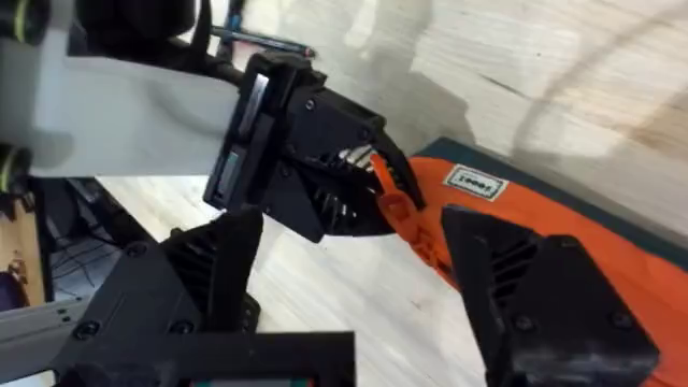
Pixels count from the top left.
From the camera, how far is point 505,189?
24.9 centimetres
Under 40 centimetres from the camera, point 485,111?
Yep
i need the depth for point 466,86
29.1 centimetres
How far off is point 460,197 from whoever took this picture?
25.2 centimetres
